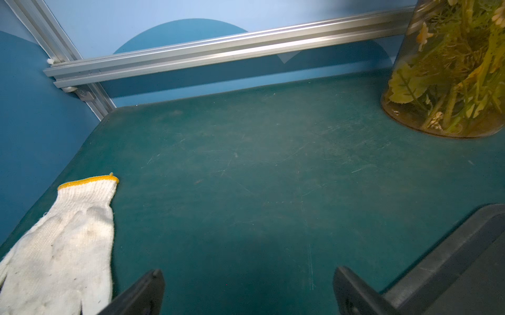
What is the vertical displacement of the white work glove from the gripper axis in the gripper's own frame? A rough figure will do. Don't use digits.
six centimetres down

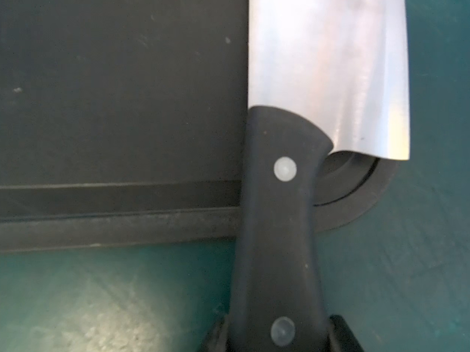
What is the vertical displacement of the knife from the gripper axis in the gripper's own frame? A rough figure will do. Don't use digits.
eight centimetres up

